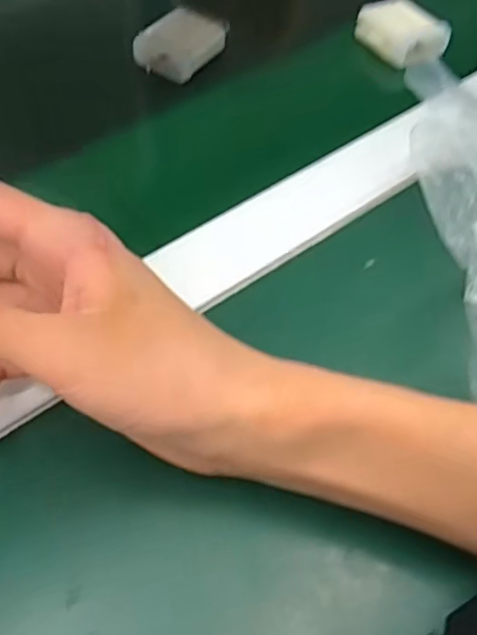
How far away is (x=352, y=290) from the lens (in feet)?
1.021

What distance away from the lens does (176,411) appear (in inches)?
7.84

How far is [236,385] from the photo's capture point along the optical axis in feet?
0.668

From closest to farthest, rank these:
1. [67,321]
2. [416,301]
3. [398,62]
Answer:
[67,321], [416,301], [398,62]

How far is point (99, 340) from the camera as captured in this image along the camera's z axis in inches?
7.68

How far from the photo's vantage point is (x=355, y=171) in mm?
340

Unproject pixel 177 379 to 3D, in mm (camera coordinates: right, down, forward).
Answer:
(-19, 20, 199)

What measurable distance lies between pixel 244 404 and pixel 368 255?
0.142 m

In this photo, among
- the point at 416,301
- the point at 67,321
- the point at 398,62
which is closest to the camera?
the point at 67,321

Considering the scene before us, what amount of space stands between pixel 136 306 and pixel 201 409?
4.0 cm

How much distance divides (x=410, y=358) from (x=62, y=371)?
6.56 inches

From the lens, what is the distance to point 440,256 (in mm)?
304

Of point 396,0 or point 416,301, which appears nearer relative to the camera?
point 416,301

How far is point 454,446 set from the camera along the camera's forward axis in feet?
0.670

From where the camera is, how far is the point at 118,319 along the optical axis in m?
0.200

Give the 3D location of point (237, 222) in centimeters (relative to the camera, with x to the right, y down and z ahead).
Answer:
(-0.1, -5.0, 32.7)

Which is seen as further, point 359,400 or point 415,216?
point 415,216

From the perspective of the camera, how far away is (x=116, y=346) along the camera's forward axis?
7.70 inches

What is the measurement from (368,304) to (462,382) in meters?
0.056

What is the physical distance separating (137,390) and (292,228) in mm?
157

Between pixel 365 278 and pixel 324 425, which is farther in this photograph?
pixel 365 278

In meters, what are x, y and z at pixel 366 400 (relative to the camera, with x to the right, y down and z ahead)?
(0.042, 0.027, 0.209)

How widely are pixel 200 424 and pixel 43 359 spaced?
5.3 centimetres
